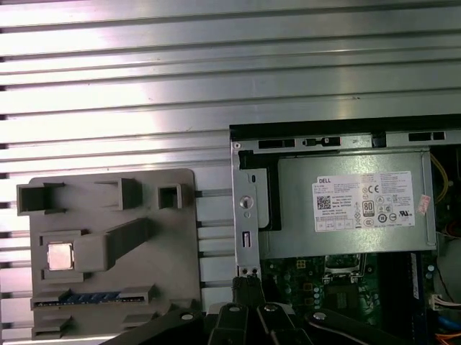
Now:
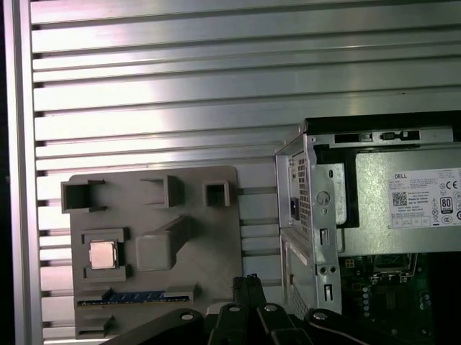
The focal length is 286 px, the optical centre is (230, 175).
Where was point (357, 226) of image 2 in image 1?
[279, 229]
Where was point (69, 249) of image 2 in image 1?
[29, 251]
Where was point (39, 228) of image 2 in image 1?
[1, 230]
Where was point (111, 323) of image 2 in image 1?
[69, 324]
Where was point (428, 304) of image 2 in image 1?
[377, 303]
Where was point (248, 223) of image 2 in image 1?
[206, 224]
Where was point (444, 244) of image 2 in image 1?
[365, 246]
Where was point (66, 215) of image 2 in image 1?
[25, 218]
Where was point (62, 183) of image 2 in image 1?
[18, 186]
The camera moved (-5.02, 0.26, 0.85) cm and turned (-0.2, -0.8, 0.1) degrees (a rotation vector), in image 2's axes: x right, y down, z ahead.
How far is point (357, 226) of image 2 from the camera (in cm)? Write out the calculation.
In image 1: (279, 229)
Lens distortion: small
Corrected for the turn = (279, 229) rotated by (0.2, 0.8, -0.1) degrees = (283, 228)
Disparity in x = 283 - 357 = -74 px
Pixels from centre = 283 - 230 = 53 px
Depth = (focal length × move right - pixels from centre × move ahead) / disparity = (286 × (-5.02) - 53 × 0.85) / (-74) = (-1435.72 - 45.05) / (-74) = -1480.77 / (-74) = 20.0 cm
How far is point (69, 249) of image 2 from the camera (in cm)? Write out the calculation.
In image 1: (29, 251)
Lens distortion: small
Corrected for the turn = (29, 251) rotated by (0.2, 0.8, -0.1) degrees = (35, 250)
Disparity in x = 35 - 69 = -34 px
Pixels from centre = 35 - 230 = -195 px
Depth = (focal length × move right - pixels from centre × move ahead) / disparity = (286 × (-5.02) - (-195) × 0.85) / (-34) = (-1435.72 - (-165.75)) / (-34) = -1269.97 / (-34) = 37.4 cm
